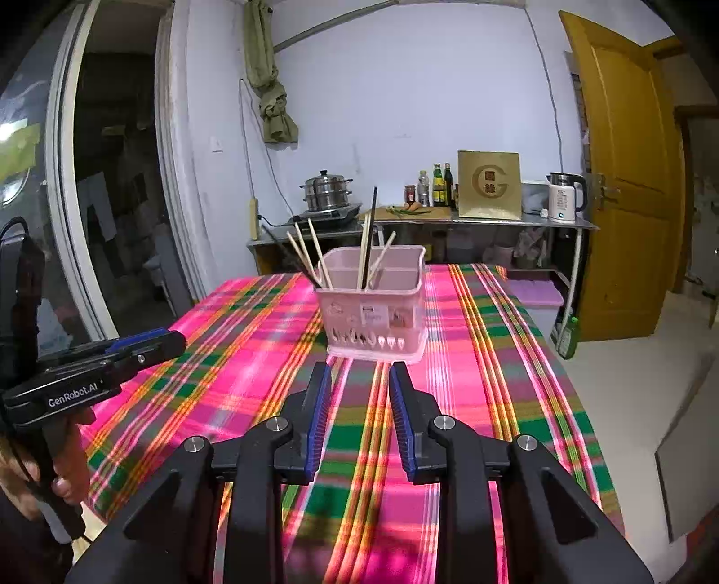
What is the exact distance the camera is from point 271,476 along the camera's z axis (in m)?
0.058

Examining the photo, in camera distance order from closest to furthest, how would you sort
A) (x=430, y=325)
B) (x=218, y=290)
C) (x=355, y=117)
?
(x=430, y=325) < (x=218, y=290) < (x=355, y=117)

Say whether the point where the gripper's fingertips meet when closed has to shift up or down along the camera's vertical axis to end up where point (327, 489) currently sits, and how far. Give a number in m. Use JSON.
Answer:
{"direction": "down", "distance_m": 0.143}

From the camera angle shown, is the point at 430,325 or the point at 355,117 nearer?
the point at 430,325

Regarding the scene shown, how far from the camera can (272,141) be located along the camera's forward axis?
1.533 meters

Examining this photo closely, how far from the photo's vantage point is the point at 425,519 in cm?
17.7

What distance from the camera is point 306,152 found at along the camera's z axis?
1.602m

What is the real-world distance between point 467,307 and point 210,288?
124.7cm

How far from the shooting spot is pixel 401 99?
4.282 ft

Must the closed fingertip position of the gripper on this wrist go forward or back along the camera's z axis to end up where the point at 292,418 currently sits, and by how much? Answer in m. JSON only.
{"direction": "back", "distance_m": 0.044}

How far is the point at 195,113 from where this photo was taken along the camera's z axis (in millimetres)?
935

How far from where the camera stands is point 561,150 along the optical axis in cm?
113.7

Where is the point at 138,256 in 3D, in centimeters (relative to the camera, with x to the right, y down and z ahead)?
(-258.5, -53.4, 247.0)

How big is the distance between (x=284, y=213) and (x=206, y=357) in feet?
4.884

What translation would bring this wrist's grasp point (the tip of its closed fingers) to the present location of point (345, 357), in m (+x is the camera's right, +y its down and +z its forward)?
(-0.020, 0.046, 0.276)

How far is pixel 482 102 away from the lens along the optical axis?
117.4 centimetres

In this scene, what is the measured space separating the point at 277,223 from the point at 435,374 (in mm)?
1599

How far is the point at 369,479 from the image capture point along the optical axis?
0.738ft

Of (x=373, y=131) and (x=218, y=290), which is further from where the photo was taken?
(x=373, y=131)

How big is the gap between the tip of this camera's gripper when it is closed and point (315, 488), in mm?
175

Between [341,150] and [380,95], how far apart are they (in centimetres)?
44.1

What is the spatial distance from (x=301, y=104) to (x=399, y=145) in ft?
2.346

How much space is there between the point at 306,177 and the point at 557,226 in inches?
59.32

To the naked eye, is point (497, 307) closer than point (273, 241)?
Yes

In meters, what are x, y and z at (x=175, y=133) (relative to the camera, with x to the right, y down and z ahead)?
(-0.871, -0.806, 0.922)

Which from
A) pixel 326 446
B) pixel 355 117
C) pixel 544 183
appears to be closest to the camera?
pixel 326 446

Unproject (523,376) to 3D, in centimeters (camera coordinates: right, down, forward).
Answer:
(21.5, 9.7, 30.4)
